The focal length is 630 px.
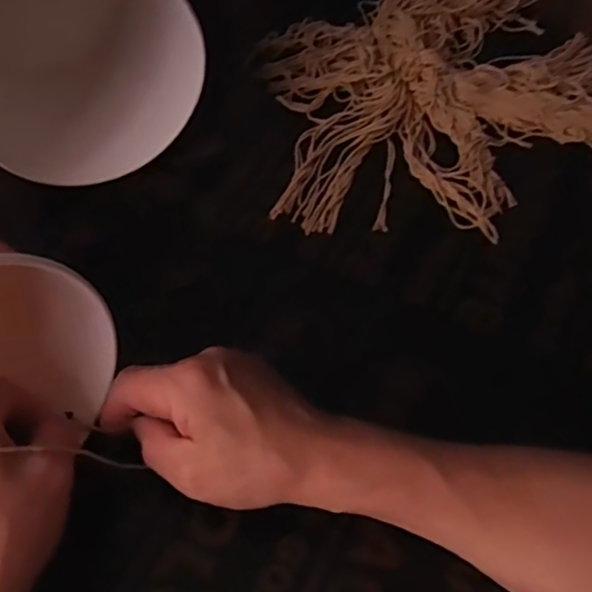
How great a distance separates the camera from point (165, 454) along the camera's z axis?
306 millimetres

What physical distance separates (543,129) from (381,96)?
0.130 m

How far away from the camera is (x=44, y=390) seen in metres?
0.347

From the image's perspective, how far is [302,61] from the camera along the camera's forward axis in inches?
21.41

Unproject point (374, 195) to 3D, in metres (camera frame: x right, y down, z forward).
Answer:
(0.058, -0.075, 0.474)

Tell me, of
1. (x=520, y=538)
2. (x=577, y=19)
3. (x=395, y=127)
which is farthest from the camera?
(x=577, y=19)

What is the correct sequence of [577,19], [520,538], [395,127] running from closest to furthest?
[520,538] → [395,127] → [577,19]

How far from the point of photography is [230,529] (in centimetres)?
33.3

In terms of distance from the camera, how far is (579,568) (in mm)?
286

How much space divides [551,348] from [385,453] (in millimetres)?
159

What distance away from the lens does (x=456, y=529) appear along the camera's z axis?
29.8cm

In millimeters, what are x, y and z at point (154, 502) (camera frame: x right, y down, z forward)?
(-77, 112, 337)

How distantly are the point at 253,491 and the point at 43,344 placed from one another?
147mm

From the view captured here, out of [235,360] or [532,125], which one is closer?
[235,360]

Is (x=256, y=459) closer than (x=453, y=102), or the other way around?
(x=256, y=459)

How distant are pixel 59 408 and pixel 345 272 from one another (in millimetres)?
204

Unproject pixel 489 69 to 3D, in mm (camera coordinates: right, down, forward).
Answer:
(158, -186, 533)

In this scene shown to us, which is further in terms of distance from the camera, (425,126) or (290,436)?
(425,126)

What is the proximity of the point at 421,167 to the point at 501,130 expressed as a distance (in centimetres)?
7.8

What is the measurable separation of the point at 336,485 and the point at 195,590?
0.306ft

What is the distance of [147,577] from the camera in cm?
31.6

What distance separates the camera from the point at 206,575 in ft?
1.045

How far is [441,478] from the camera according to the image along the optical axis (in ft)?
0.969
